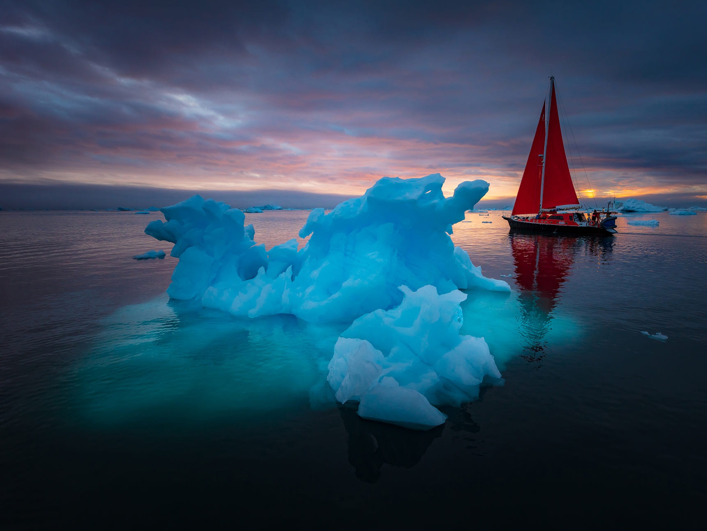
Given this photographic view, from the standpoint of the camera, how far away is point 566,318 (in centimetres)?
1093

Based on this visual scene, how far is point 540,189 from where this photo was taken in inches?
1802

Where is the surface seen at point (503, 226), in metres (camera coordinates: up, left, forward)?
(8.21, -31.60, 68.31)

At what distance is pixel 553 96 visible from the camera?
141 feet

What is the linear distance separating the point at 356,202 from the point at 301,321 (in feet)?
15.9

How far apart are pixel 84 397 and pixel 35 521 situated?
3.00 metres

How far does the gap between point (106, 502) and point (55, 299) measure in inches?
507

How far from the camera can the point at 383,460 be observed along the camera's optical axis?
4.73m

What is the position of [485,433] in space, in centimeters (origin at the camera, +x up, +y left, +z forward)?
(-266, -211, 520)

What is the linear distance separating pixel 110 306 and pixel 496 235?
4377 centimetres

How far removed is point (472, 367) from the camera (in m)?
6.85

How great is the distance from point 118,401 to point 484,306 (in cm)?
1122

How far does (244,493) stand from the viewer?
13.8 ft

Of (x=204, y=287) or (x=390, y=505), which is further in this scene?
(x=204, y=287)

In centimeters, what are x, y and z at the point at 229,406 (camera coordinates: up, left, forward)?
(-256, 222, 609)

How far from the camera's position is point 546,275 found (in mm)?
18379

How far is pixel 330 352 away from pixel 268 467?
398cm

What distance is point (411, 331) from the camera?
7.05 m

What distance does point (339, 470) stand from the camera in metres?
4.55

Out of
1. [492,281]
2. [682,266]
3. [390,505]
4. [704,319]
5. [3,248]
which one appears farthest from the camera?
[3,248]

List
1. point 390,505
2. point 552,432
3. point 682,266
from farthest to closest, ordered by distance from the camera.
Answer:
1. point 682,266
2. point 552,432
3. point 390,505

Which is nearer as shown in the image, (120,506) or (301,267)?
(120,506)
